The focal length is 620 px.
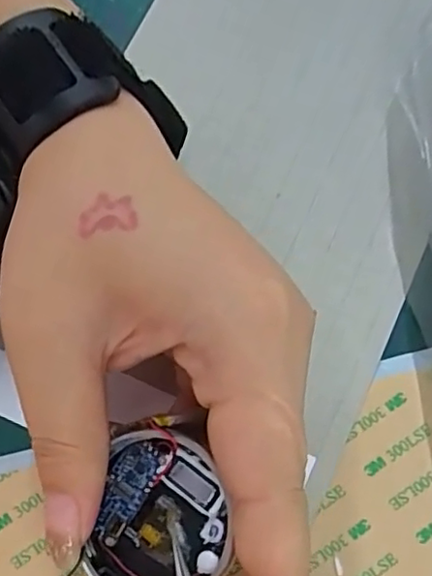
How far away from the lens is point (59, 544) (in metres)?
0.139

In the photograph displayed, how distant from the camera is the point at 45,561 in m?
0.175

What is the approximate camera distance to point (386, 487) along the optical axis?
192 millimetres

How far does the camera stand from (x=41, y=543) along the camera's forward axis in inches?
6.98

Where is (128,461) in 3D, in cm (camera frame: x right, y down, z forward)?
(-2.2, 4.5, 15.2)

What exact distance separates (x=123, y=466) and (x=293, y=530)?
0.048 meters

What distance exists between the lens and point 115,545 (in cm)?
15.1

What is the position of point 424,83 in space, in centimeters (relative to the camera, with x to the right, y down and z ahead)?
(6.4, -5.9, 21.2)

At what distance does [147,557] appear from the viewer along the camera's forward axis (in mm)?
148

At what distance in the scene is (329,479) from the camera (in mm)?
191

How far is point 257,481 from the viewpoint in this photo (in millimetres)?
130

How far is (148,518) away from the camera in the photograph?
0.495ft

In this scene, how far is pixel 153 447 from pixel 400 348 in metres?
0.102

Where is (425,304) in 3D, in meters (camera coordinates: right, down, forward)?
(0.071, 0.008, 0.217)

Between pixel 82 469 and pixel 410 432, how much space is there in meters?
0.111
